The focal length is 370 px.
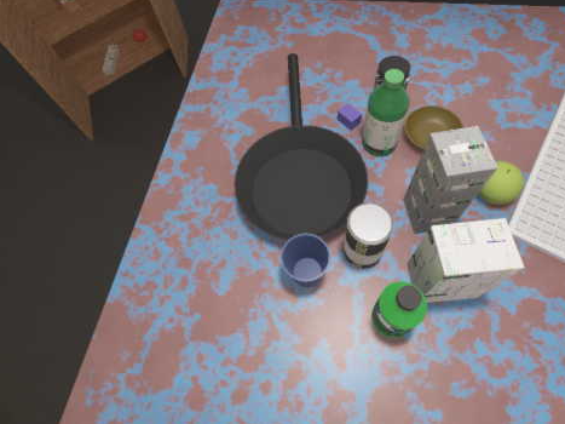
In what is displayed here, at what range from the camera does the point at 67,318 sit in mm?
1399

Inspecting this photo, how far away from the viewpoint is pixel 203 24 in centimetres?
203.7

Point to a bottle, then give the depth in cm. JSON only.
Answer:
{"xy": [385, 115], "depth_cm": 61.6}

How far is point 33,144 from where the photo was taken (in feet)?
5.831

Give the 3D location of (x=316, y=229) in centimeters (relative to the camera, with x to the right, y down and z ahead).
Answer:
(6.1, 3.1, 66.7)

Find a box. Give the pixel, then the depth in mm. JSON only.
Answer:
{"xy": [448, 177], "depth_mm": 476}

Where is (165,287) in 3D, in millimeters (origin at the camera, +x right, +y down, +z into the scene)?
(-201, 129, 653)

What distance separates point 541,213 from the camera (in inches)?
24.61

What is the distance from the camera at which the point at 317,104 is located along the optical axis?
0.794 meters

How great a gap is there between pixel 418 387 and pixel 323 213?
0.307 meters

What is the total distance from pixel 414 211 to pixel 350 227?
15.5 cm

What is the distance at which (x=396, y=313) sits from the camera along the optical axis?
1.602 ft

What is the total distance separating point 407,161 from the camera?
2.338 ft

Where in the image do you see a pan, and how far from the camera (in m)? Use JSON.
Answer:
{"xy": [300, 176], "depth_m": 0.717}

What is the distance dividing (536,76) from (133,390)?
0.963 meters

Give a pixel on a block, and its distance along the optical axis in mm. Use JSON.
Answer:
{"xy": [349, 116], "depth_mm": 737}

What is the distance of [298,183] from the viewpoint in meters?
0.711
